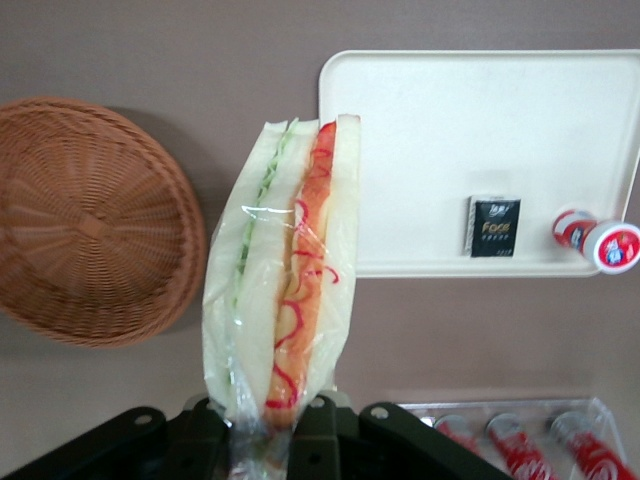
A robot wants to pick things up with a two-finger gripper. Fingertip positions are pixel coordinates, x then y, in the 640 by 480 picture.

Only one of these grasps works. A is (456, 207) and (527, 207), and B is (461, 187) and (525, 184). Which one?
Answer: A

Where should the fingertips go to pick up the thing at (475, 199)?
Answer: [[459, 227], [520, 224]]

